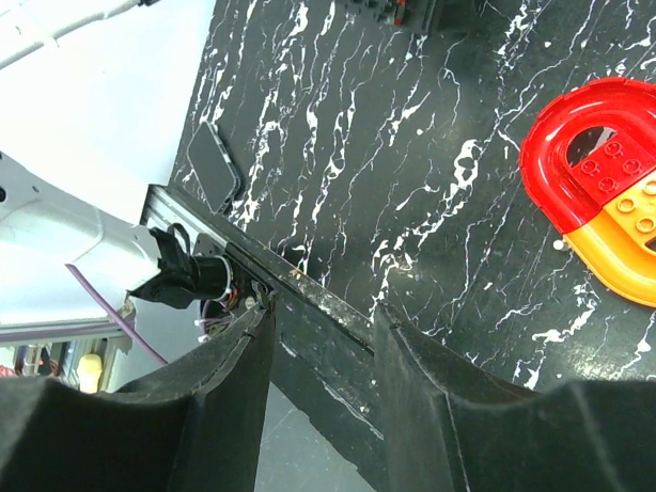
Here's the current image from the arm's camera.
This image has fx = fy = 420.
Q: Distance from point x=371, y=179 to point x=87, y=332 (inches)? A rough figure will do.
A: 26 in
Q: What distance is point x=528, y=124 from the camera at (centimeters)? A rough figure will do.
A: 34 cm
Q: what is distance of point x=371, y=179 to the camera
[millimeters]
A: 450 mm
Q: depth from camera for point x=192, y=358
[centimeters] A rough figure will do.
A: 9 cm
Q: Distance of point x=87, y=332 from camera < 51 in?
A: yes
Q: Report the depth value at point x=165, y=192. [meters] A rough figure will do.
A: 0.78 m
